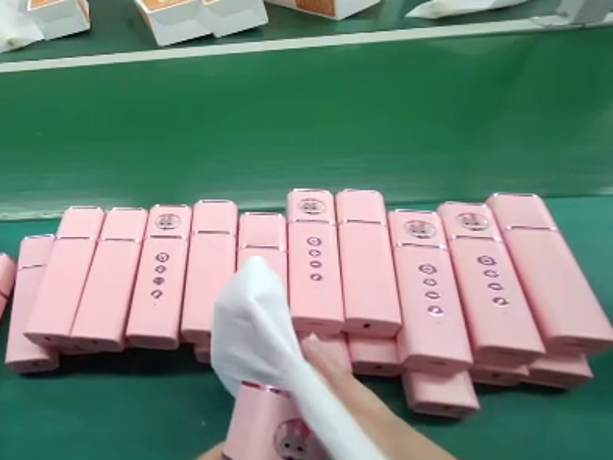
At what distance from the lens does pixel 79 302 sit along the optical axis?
274 mm

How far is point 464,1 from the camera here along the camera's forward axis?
73.6 centimetres

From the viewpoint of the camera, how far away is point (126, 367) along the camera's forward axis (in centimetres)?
30.1

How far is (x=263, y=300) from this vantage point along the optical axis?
21.5 centimetres

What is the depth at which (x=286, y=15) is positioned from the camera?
0.79 metres

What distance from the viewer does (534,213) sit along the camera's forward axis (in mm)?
363

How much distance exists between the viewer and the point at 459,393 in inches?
11.99

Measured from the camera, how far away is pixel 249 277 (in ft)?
0.73

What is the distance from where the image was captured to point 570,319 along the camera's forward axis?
315mm
